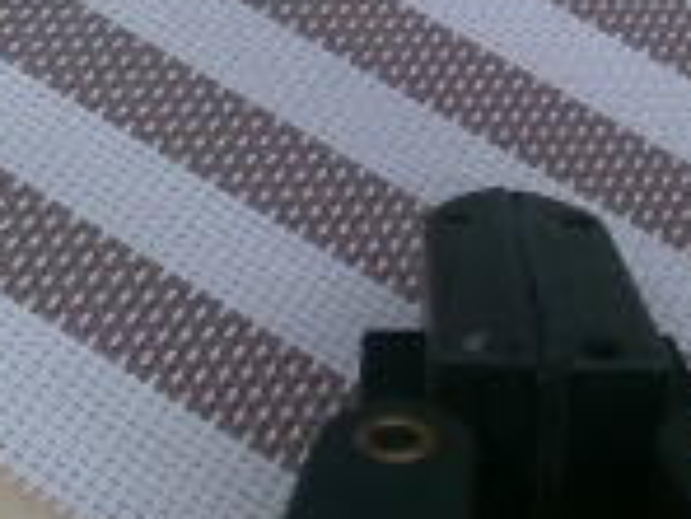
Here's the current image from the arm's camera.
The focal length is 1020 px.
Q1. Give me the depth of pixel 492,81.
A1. About 13 cm.

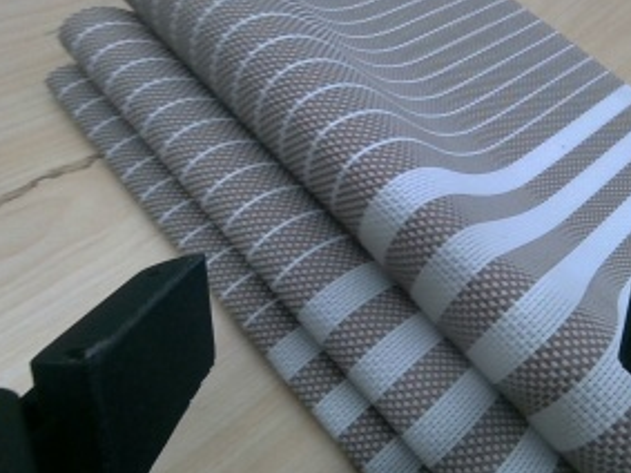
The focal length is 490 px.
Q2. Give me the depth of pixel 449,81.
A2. About 25 cm.

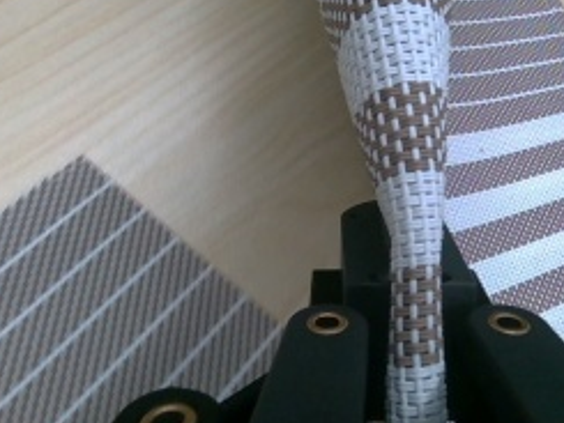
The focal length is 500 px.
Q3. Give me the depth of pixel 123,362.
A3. About 13 cm.

